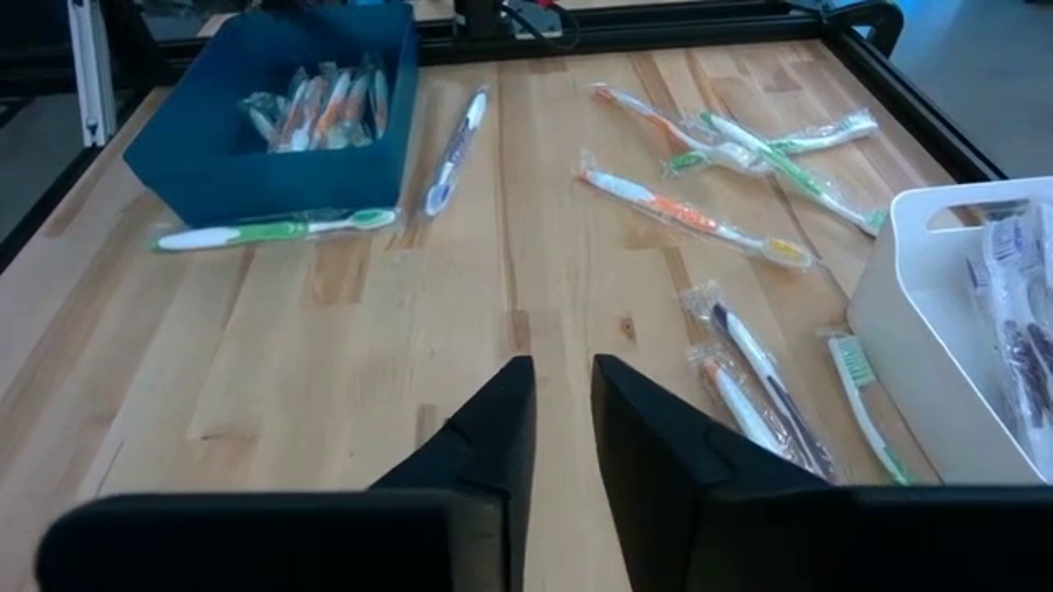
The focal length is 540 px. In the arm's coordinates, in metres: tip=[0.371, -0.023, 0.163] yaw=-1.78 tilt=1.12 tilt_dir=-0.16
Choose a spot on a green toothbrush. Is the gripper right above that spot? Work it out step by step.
Green toothbrush: at (371, 219)
Going straight down, the gripper lands: below the picture
Error right in the picture ≈ -0.140 m
Error up in the picture ≈ 0.251 m
Picture right, in the arm's axes = (cos(yaw), sin(yaw)) = (cos(-1.78), sin(-1.78)) = (-0.208, -0.978)
Picture up, in the arm's axes = (-sin(yaw), cos(yaw)) = (0.978, -0.208)
Move = error right × picture right + error up × picture up = -0.140 × (-0.208, -0.978) + 0.251 × (0.978, -0.208) = (0.275, 0.085) m
Target = tip + move = (0.371, -0.023) + (0.275, 0.085) = (0.646, 0.062) m
Distance to move = √(0.275² + 0.085²) = 0.288 m
Lined up (within 0.02 m)? 0.288 ≥ 0.02, so no
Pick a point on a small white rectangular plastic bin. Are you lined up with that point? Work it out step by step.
Small white rectangular plastic bin: at (912, 314)
Going straight down, the gripper lands: below the picture
Error right in the picture ≈ 0.170 m
Error up in the picture ≈ 0.111 m
Picture right, in the arm's axes = (cos(yaw), sin(yaw)) = (cos(-1.78), sin(-1.78)) = (-0.208, -0.978)
Picture up, in the arm's axes = (-sin(yaw), cos(yaw)) = (0.978, -0.208)
Move = error right × picture right + error up × picture up = 0.170 × (-0.208, -0.978) + 0.111 × (0.978, -0.208) = (0.073, -0.189) m
Target = tip + move = (0.371, -0.023) + (0.073, -0.189) = (0.444, -0.212) m
Distance to move = √(0.073² + (-0.189)²) = 0.203 m
Lined up (within 0.02 m)? 0.203 ≥ 0.02, so no
